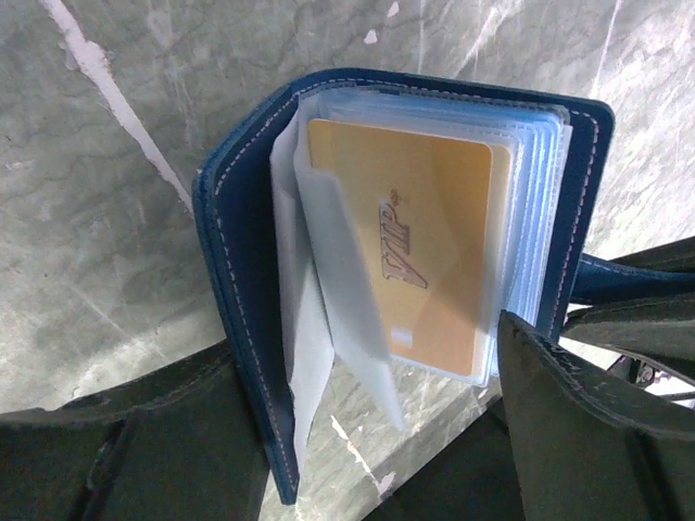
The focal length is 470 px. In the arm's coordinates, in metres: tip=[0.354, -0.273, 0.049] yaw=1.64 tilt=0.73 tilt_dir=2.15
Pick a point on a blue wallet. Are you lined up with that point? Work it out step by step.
Blue wallet: at (231, 192)
Spot straight below the gripper: (395, 318)
Offset right in the picture ~ -0.043 m
Offset up in the picture ~ 0.055 m
Picture right, in the arm's axes = (cos(yaw), sin(yaw)) = (cos(1.64), sin(1.64)) = (-0.069, 0.998)
Picture up, in the arm's axes = (-sin(yaw), cos(yaw)) = (-0.998, -0.069)
Move = offset right * picture right + offset up * picture up = -0.043 * (-0.069, 0.998) + 0.055 * (-0.998, -0.069) = (-0.052, -0.047) m
Target = tip + move = (0.354, -0.273) + (-0.052, -0.047) = (0.302, -0.320) m
Distance to move = sqrt((-0.052)**2 + (-0.047)**2) = 0.070 m
Lined up (within 0.02 m)? 0.070 >= 0.02, so no
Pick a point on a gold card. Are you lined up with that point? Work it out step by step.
Gold card: at (414, 176)
Spot straight below the gripper: (395, 318)
Offset right in the picture ~ -0.002 m
Offset up in the picture ~ 0.051 m
Picture right, in the arm's axes = (cos(yaw), sin(yaw)) = (cos(1.64), sin(1.64)) = (-0.069, 0.998)
Picture up, in the arm's axes = (-sin(yaw), cos(yaw)) = (-0.998, -0.069)
Move = offset right * picture right + offset up * picture up = -0.002 * (-0.069, 0.998) + 0.051 * (-0.998, -0.069) = (-0.051, -0.006) m
Target = tip + move = (0.354, -0.273) + (-0.051, -0.006) = (0.303, -0.279) m
Distance to move = sqrt((-0.051)**2 + (-0.006)**2) = 0.051 m
Lined up (within 0.02 m)? 0.051 >= 0.02, so no
